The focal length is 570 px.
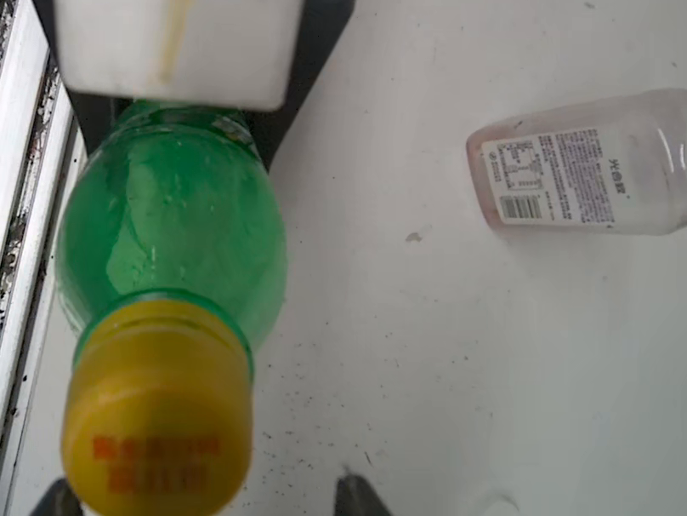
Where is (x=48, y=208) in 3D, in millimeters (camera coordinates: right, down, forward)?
(-154, -23, 275)

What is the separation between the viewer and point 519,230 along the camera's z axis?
0.439m

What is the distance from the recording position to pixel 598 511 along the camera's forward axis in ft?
1.607

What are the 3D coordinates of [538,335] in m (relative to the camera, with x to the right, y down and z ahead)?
(0.128, 0.047, 0.453)

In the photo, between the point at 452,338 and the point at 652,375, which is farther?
the point at 652,375

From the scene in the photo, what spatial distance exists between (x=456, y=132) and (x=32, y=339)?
0.960ft

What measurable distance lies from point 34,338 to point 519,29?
0.373 meters

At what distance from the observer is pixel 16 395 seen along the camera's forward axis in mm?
275

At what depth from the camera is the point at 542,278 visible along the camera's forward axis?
1.483 ft

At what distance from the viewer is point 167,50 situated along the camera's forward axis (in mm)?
64

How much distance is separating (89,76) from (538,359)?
42.9 cm

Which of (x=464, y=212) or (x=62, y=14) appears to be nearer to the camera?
(x=62, y=14)

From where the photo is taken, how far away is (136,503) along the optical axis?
0.084 metres

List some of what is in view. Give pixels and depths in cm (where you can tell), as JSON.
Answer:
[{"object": "yellow cap", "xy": [157, 436], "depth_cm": 8.2}, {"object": "green bottle", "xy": [170, 226]}]

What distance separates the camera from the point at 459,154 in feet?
1.341

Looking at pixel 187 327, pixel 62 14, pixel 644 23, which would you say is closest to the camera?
pixel 62 14

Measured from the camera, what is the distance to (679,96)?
31.9cm

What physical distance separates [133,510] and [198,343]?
0.024 meters
